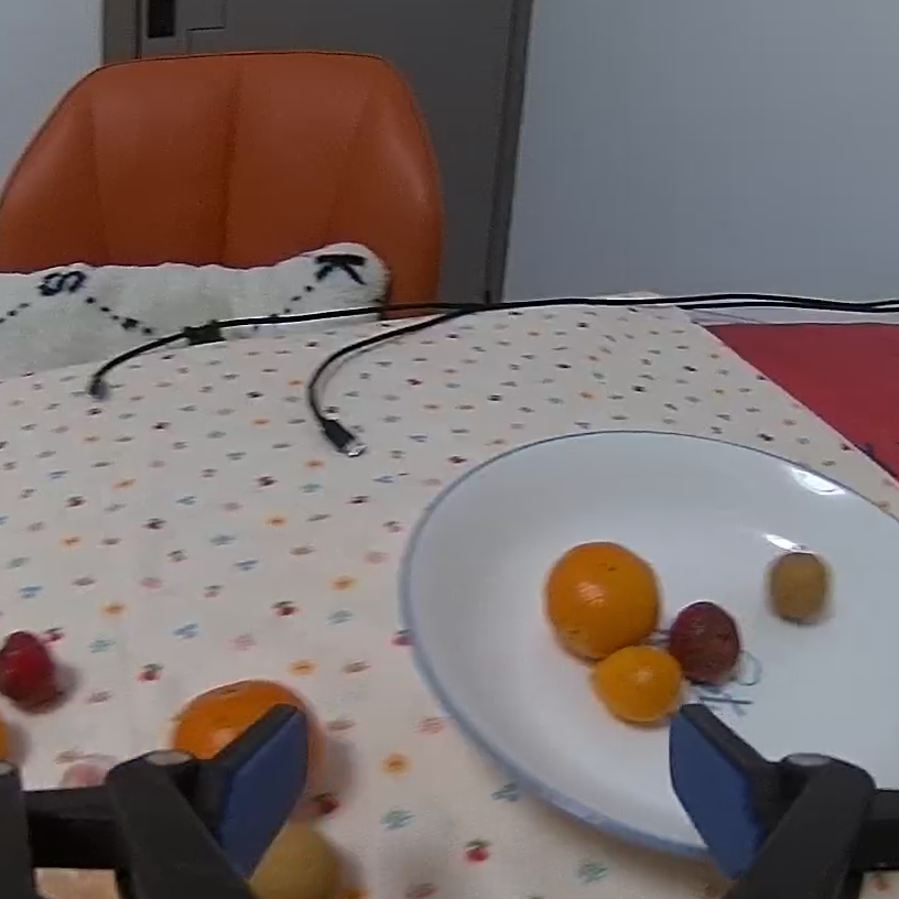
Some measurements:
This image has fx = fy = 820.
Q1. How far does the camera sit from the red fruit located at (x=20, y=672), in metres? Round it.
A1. Roughly 0.23 metres.

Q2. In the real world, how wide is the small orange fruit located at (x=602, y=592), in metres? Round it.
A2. Just about 0.04 metres.

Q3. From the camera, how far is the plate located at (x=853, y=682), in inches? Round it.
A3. Somewhere near 11 inches.

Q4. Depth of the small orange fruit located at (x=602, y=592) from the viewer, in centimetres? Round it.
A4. 26 centimetres, roughly.

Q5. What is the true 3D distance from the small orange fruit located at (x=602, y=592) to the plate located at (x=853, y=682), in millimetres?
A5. The distance is about 103 millimetres.

